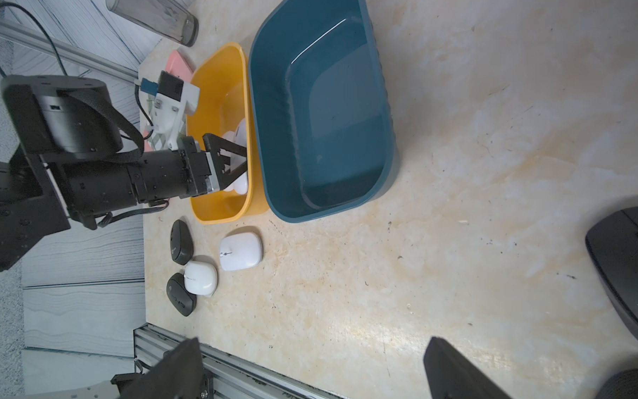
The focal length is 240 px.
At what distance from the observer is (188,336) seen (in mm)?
511

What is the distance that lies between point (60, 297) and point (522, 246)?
0.921 m

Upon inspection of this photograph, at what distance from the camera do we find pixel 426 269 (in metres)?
0.246

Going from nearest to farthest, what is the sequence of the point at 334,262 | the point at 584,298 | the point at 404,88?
1. the point at 584,298
2. the point at 404,88
3. the point at 334,262

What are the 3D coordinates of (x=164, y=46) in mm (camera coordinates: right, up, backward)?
(-391, 362, -606)

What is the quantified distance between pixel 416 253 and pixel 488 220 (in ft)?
0.232

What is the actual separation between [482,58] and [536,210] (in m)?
0.135

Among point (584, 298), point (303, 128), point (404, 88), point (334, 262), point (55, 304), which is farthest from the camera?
point (55, 304)

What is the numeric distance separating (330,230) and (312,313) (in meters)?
0.114

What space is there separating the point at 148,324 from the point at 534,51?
90.3 centimetres

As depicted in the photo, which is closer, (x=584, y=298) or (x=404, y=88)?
(x=584, y=298)

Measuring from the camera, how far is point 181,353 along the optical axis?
0.080m

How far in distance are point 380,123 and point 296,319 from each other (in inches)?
10.78

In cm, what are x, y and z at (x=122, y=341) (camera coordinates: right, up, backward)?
(-55.9, -37.5, -65.1)

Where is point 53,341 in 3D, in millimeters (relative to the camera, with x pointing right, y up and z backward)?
(-655, -324, -560)

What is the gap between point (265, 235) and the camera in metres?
0.383

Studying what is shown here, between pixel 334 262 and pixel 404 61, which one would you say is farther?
pixel 334 262

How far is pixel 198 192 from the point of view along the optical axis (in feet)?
0.909

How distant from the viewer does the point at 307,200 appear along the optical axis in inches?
12.75

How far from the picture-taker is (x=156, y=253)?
609mm

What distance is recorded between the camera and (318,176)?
31.9cm

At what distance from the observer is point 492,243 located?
21.6cm
